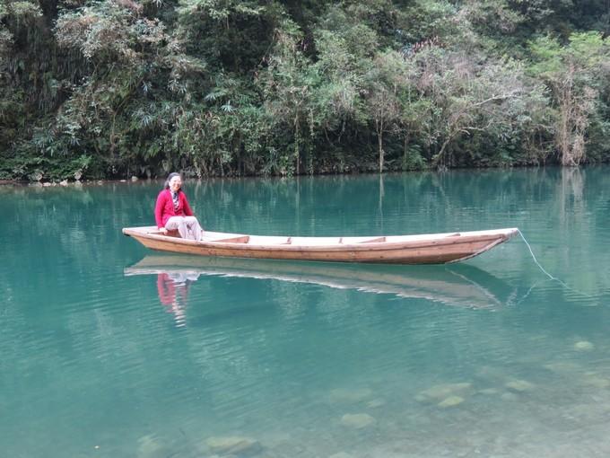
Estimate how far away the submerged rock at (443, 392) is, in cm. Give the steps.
Edges: (415, 398), (471, 385)
True span ≈ 39.0 cm
Span in the image = √((471 - 415)² + (398 - 385)²) = 57 px
Focal length ≈ 620 px
Depth = focal length × true span / span in the image = 620 × 39.0 / 57 = 424.2 cm
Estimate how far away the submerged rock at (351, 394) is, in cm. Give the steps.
Edges: (329, 395), (372, 394)
True span ≈ 29.4 cm
Span in the image = √((372 - 329)² + (395 - 394)²) = 43 px
Depth = focal length × true span / span in the image = 620 × 29.4 / 43 = 423.9 cm
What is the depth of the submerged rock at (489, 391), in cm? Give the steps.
Edges: (477, 391), (499, 391)
True span ≈ 14.4 cm
Span in the image = 499 - 477 = 22 px
Depth = focal length × true span / span in the image = 620 × 14.4 / 22 = 405.8 cm
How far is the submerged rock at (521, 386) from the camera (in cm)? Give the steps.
Edges: (504, 384), (534, 386)
True span ≈ 20.2 cm
Span in the image = √((534 - 504)² + (386 - 384)²) = 30 px
Depth = focal length × true span / span in the image = 620 × 20.2 / 30 = 417.5 cm
